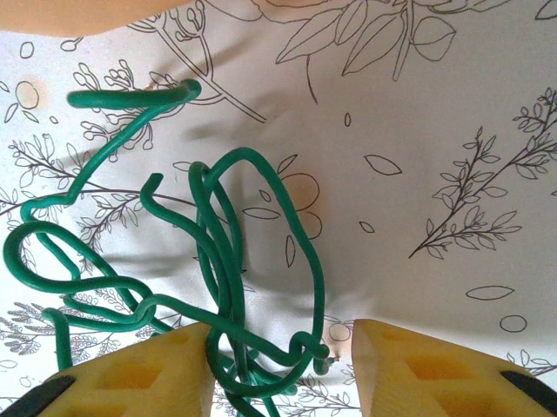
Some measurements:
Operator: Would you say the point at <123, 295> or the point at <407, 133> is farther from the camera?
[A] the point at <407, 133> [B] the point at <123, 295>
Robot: B
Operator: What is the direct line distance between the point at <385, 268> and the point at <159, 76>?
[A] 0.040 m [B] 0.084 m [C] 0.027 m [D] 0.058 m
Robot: B
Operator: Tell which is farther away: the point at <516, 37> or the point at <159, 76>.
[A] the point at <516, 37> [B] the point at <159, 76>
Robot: B
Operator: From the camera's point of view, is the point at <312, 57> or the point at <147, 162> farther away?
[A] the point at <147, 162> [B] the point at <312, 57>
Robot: A
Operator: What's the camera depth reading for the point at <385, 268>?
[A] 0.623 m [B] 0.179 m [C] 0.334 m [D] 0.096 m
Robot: D
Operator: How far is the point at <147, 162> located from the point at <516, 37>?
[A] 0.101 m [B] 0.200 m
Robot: A
